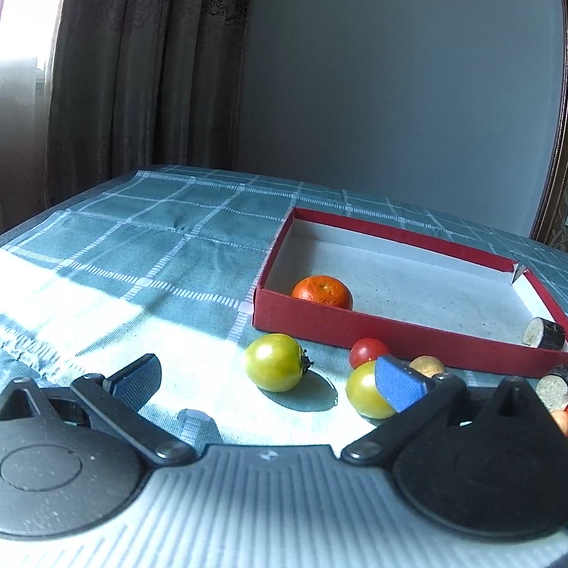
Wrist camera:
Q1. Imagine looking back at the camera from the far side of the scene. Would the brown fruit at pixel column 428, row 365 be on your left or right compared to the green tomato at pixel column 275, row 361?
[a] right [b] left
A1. b

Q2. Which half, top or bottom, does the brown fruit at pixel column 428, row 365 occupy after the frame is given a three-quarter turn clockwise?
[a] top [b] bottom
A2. a

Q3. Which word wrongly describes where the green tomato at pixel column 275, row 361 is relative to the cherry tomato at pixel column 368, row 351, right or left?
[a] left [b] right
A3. b

